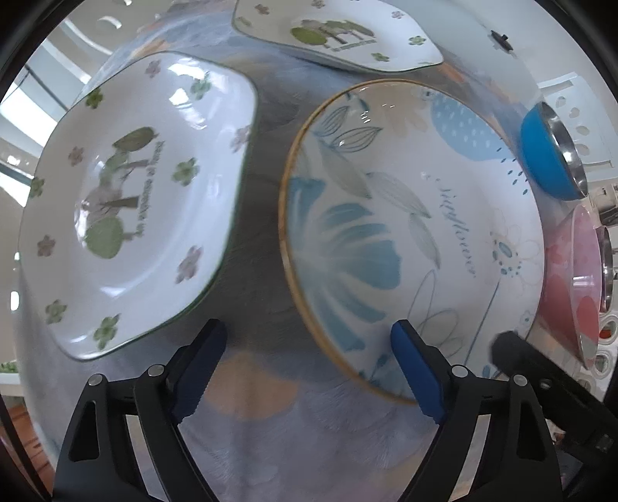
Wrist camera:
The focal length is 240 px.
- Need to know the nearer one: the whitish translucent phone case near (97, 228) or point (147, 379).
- No whitish translucent phone case in view, so I can't say.
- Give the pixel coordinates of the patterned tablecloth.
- (309, 443)
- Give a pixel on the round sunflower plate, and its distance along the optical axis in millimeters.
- (406, 231), 133 millimetres
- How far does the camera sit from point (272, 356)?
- 118 millimetres.
